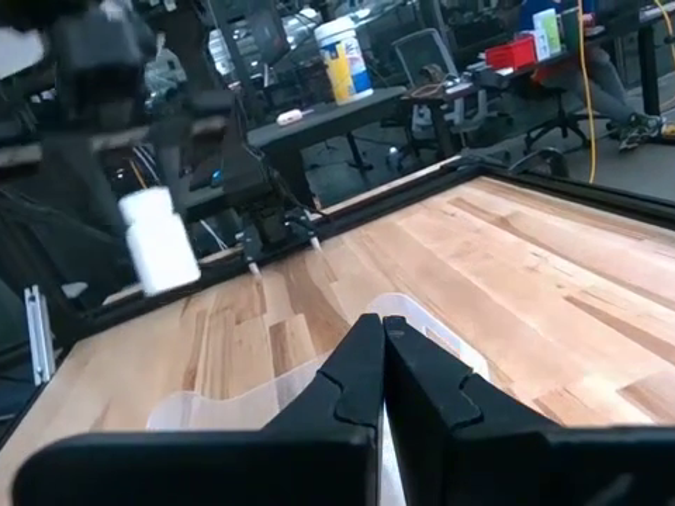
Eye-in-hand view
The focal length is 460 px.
Input: Estimate the camera's range to the surface at (342, 58). Reply in plain English.
Output: The surface at (342, 58) is at a depth of 4.2 feet.
Input: Estimate the camera's range to the surface at (130, 48). Reply in plain English.
Output: The surface at (130, 48) is at a depth of 1.0 feet.
Input: Estimate the camera's range to the surface at (425, 203). Reply in plain English.
Output: The surface at (425, 203) is at a depth of 2.5 feet.
Input: Estimate the camera's range to the surface at (556, 101). Reply in plain English.
Output: The surface at (556, 101) is at a depth of 10.8 feet.
Input: Estimate the camera's range to the surface at (101, 62). Reply in plain English.
Output: The surface at (101, 62) is at a depth of 1.0 feet.
Input: Estimate the camera's range to the surface at (415, 72). Reply in plain English.
Output: The surface at (415, 72) is at a depth of 11.1 feet.
Input: Estimate the distance from the camera to the surface at (452, 141). Reply in plain English.
Output: In this image, the depth of the surface at (452, 141) is roughly 10.5 feet.
